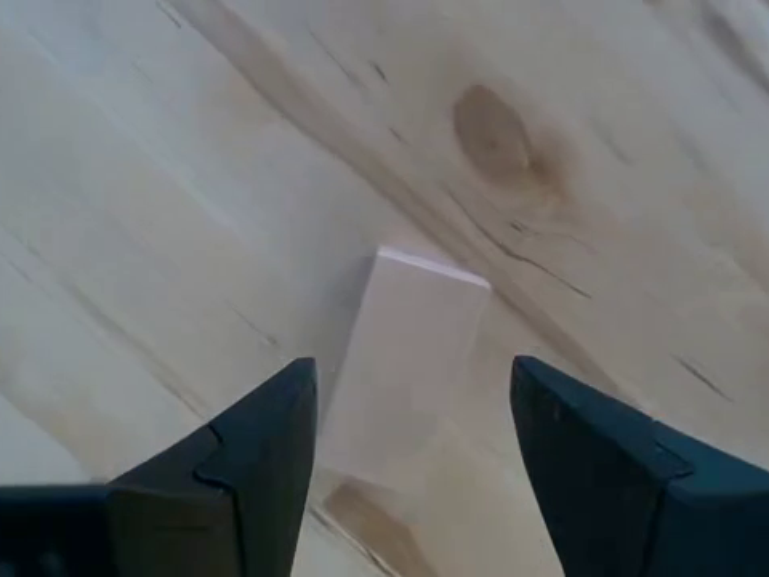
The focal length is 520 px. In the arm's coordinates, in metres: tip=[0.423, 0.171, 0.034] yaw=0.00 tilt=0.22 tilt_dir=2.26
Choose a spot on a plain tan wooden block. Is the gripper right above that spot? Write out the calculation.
Plain tan wooden block: pixel (415, 327)
Spot straight below the gripper: (426, 345)
Offset right in the image ~ -0.003 m
Offset up in the image ~ 0.005 m
Image right, in the arm's axes = (cos(yaw), sin(yaw)) = (cos(0.00), sin(0.00)) = (1.000, 0.000)
Image up, in the arm's axes = (-sin(yaw), cos(yaw)) = (0.000, 1.000)
Move = offset right * image right + offset up * image up = -0.003 * (1.000, 0.000) + 0.005 * (0.000, 1.000) = (-0.003, 0.005) m
New position = tip + move = (0.423, 0.171) + (-0.003, 0.005) = (0.420, 0.176) m
Distance to move = sqrt((-0.003)**2 + 0.005**2) = 0.006 m
Lined up (within 0.02 m)? 0.006 < 0.02, so yes
